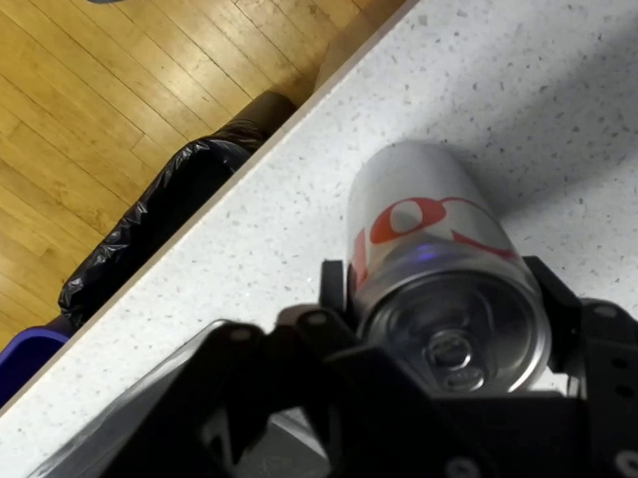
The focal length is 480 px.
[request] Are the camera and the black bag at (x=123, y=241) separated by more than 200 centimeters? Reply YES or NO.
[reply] NO
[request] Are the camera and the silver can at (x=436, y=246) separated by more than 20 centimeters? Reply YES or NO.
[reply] NO
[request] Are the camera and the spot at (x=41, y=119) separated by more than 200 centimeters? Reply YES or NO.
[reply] NO
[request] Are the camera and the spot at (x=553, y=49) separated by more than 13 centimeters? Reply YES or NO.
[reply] YES
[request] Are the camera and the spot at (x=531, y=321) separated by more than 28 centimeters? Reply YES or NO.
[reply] NO
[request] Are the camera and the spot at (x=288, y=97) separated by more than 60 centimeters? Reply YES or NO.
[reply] YES
